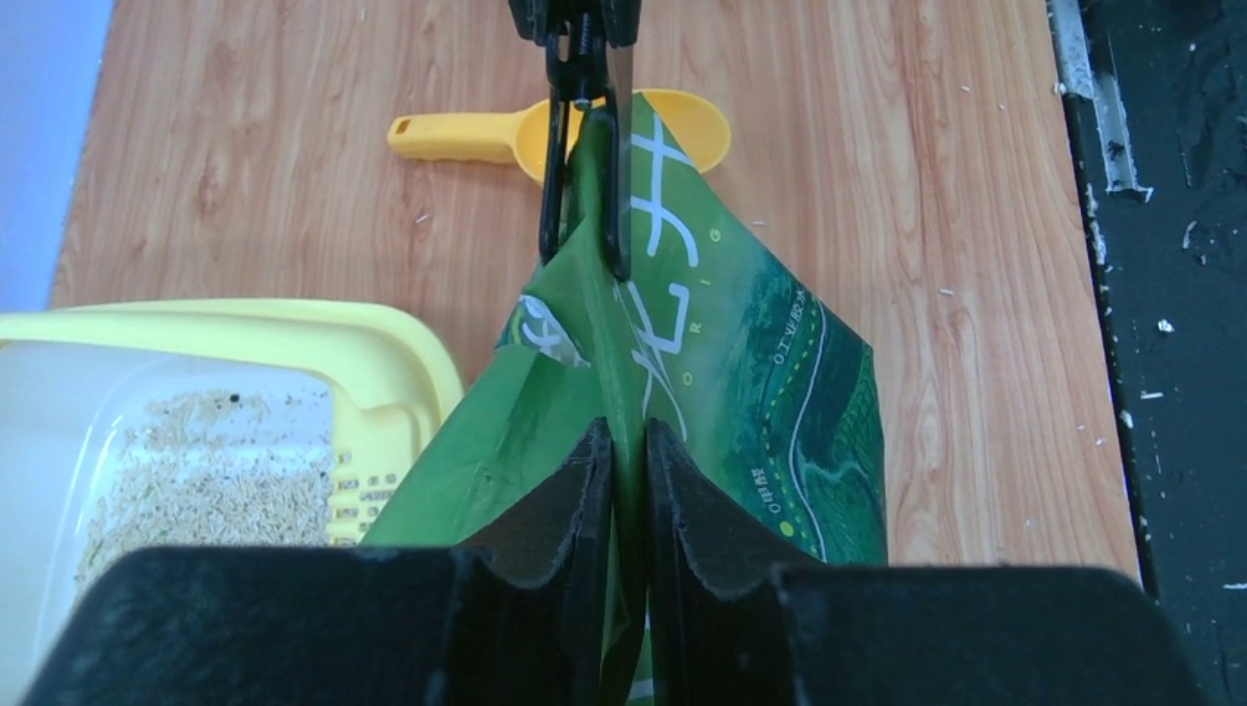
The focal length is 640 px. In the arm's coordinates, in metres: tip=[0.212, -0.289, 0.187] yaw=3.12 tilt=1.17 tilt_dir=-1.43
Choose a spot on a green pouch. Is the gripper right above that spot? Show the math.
Green pouch: pixel (708, 346)
Where the gripper would land: (754, 481)
Offset right in the image ≈ 0.012 m (as if seen from straight overhead; perspective puts the point's pixel left of the landing spot)
Offset up in the image ≈ 0.028 m
Image right, in the arm's axes = (cos(yaw), sin(yaw)) = (cos(3.12), sin(3.12)) = (-1.000, 0.022)
Image up, in the arm's axes = (-sin(yaw), cos(yaw)) = (-0.022, -1.000)
Move = offset right × image right + offset up × image up = 0.012 × (-1.000, 0.022) + 0.028 × (-0.022, -1.000) = (-0.013, -0.028) m
New position = tip + move = (0.212, -0.289) + (-0.013, -0.028) = (0.199, -0.317) m
Distance to move = √((-0.013)² + (-0.028)²) = 0.031 m
Lined up (within 0.02 m)? 0.031 ≥ 0.02, so no
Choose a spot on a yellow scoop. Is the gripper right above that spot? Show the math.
Yellow scoop: pixel (500, 138)
Where the gripper would land: (754, 481)
Offset right in the image ≈ -0.124 m
Offset up in the image ≈ 0.184 m
Image right, in the arm's axes = (cos(yaw), sin(yaw)) = (cos(3.12), sin(3.12)) = (-1.000, 0.022)
Image up, in the arm's axes = (-sin(yaw), cos(yaw)) = (-0.022, -1.000)
Move = offset right × image right + offset up × image up = -0.124 × (-1.000, 0.022) + 0.184 × (-0.022, -1.000) = (0.120, -0.187) m
New position = tip + move = (0.212, -0.289) + (0.120, -0.187) = (0.332, -0.476) m
Distance to move = √(0.120² + (-0.187)²) = 0.222 m
Lined up (within 0.02 m)? 0.222 ≥ 0.02, so no
